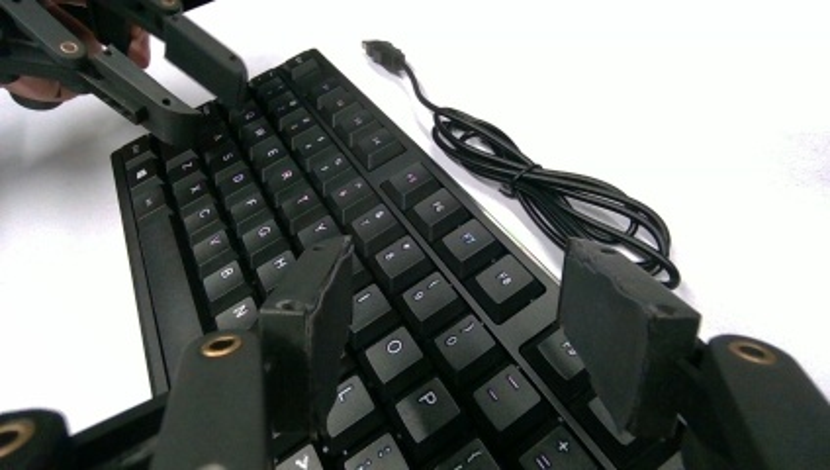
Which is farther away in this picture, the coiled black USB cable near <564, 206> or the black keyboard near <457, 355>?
coiled black USB cable
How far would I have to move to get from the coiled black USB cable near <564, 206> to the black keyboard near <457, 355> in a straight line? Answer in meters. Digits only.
0.077
